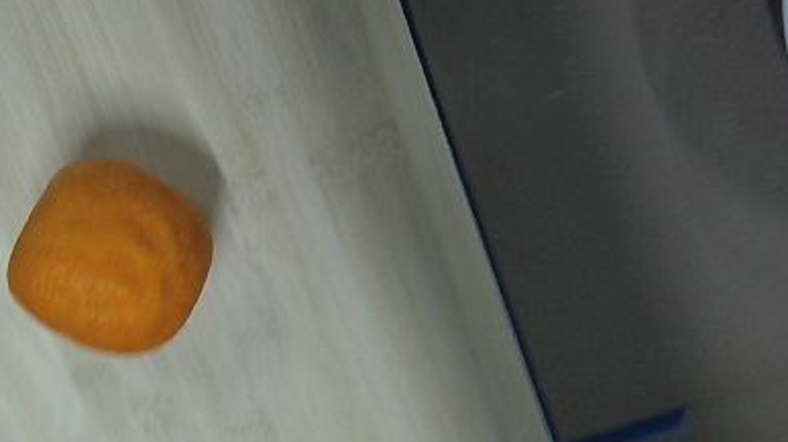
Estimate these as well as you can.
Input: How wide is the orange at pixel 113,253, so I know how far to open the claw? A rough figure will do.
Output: approx. 6 cm
